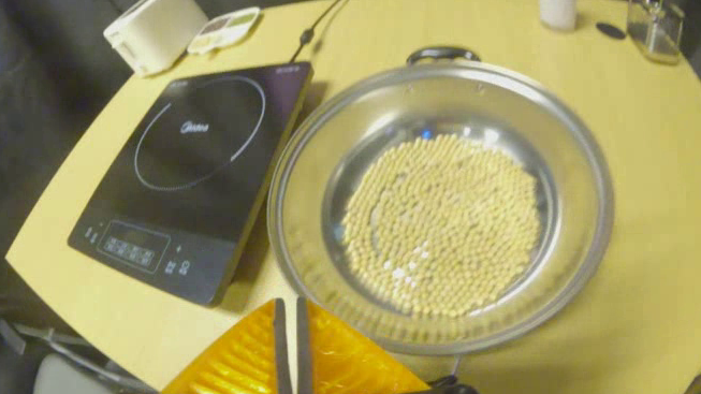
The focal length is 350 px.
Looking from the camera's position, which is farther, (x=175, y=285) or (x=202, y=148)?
(x=202, y=148)

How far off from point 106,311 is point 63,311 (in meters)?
0.092

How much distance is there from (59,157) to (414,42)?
0.924 meters

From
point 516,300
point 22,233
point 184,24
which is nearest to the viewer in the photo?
point 516,300

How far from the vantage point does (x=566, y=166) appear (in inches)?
10.37

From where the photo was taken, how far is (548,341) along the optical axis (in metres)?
0.221

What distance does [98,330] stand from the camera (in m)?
0.292

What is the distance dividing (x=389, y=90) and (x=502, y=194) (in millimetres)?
156

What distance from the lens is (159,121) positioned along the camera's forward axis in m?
0.397

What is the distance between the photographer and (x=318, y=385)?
85 mm

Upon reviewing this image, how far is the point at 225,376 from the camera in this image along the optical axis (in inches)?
3.27

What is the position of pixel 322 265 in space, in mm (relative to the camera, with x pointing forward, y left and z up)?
(281, 22, -65)

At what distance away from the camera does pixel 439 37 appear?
0.463 metres

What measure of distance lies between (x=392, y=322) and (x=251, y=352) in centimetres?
16.4

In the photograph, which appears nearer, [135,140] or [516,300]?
[516,300]

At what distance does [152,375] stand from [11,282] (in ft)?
2.397

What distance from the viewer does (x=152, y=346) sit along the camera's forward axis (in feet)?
0.909

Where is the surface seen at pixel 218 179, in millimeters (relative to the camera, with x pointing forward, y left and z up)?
(315, 127, 18)

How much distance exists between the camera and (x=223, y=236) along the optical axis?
0.908 feet

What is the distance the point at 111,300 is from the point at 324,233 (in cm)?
27.0

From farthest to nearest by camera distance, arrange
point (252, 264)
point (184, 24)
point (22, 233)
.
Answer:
point (184, 24) > point (22, 233) > point (252, 264)

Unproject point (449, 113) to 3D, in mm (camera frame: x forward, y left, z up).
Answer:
(332, -103, 93)

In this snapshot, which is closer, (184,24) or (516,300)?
(516,300)
